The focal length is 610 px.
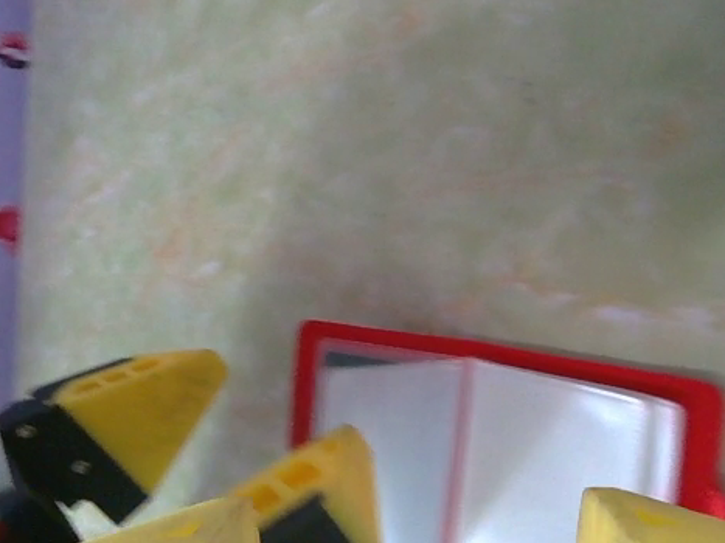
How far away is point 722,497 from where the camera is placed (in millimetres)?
162

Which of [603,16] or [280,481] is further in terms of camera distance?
[603,16]

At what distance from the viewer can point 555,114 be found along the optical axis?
206mm

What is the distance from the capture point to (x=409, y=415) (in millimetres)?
241

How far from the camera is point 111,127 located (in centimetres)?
44.2

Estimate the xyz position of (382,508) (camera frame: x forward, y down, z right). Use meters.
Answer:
(0.248, 0.098, 0.008)

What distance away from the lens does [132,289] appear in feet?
1.334

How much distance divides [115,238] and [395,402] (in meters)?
0.268

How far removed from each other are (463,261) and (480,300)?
17 mm

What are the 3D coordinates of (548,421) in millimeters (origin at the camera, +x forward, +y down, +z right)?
(198, 50, 63)

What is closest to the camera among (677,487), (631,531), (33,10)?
(631,531)

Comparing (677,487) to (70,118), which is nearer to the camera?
(677,487)

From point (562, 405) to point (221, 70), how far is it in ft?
0.866

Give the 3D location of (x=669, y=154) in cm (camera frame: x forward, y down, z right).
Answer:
(17.8, -3.6, 9.4)

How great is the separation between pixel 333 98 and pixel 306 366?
0.126 meters

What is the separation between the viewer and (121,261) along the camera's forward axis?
0.421m

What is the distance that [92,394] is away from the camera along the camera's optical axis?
23.4 centimetres

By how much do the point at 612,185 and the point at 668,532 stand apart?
0.460 feet

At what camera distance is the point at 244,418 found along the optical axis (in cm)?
31.7

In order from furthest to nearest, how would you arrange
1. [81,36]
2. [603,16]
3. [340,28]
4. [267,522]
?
[81,36], [340,28], [603,16], [267,522]

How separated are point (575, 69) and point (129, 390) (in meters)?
0.204

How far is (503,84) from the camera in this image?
221mm
